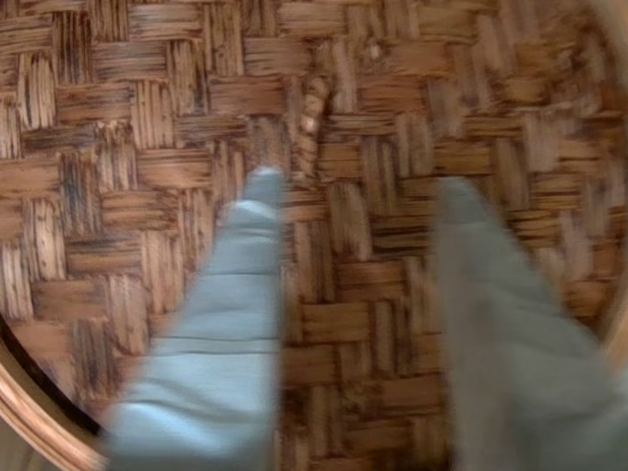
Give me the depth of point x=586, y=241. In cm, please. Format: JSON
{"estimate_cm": 23.2}
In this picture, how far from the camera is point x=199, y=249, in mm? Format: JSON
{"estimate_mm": 206}
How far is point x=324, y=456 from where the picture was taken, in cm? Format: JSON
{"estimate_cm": 20.9}
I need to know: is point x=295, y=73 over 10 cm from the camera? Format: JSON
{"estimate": true}
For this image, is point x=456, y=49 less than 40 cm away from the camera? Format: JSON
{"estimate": true}
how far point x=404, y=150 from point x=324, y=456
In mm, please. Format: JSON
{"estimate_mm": 111}
